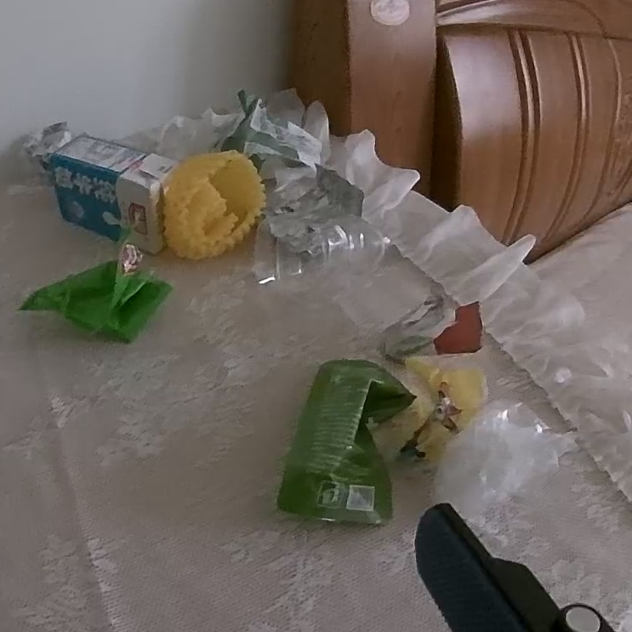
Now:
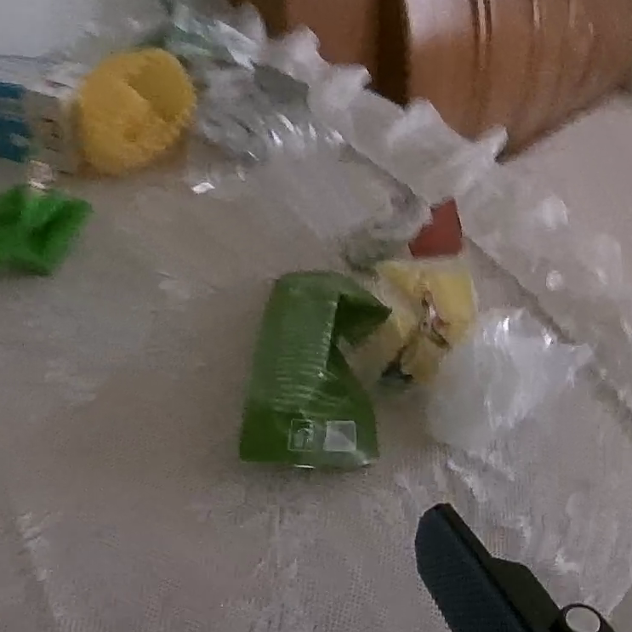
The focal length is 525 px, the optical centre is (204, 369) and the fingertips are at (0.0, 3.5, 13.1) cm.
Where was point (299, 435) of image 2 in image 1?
[326, 494]
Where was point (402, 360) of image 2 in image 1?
[418, 439]
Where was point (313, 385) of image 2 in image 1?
[342, 455]
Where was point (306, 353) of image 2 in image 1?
[339, 429]
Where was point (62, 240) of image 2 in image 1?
[143, 314]
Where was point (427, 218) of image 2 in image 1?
[452, 319]
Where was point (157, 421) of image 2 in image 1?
[211, 475]
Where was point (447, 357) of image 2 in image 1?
[454, 440]
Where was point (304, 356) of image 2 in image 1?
[337, 431]
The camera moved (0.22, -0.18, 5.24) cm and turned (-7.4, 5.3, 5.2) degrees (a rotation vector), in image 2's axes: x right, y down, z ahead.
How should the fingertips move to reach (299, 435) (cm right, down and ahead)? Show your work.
In image 1: (326, 494)
Lens distortion: too large to triangulate
Estimated depth ≈ 20.6 cm
Right of the camera = (x - centre x) × depth / focal length = (299 - 204) × 20.6 / 525 = 3.7 cm
Down from the camera = (y - centre y) × depth / focal length = (435 - 369) × 20.6 / 525 = 2.6 cm
Offset = (right, down, depth) - fingertips = (3.7, 2.6, 20.6) - (0.0, 3.5, 13.1) = (3.7, -0.9, 7.5) cm
Between the fingers? no
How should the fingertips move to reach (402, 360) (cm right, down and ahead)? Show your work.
In image 1: (418, 439)
Lens distortion: too large to triangulate
Estimated depth ≈ 22.4 cm
Right of the camera ≈ 8.9 cm
Down from the camera ≈ -0.4 cm
Offset = (right, down, depth) - fingertips = (8.9, -0.4, 22.4) - (0.0, 3.5, 13.1) = (8.9, -3.9, 9.3) cm
Between the fingers? no
